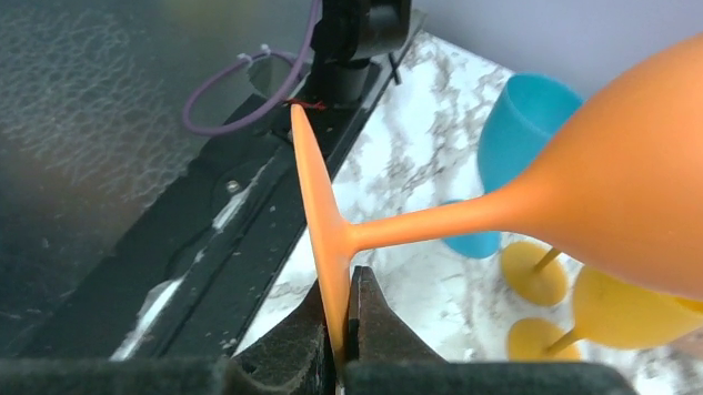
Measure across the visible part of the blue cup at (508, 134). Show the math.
Actual span ≈ 10.2 cm
Opposite edges: (479, 168), (555, 80)
Apparent span = √((555 − 479)² + (168 − 80)²) = 116 px
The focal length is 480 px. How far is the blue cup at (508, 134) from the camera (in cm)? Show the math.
Depth = focal length × actual span ÷ apparent span = 480 × 10.2 ÷ 116 = 42.2 cm
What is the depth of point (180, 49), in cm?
54.7
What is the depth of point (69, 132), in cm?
43.6
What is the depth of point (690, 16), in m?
0.65
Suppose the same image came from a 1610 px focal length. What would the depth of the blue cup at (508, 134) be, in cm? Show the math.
Depth = focal length × actual span ÷ apparent span = 1610 × 10.2 ÷ 116 = 141.6 cm
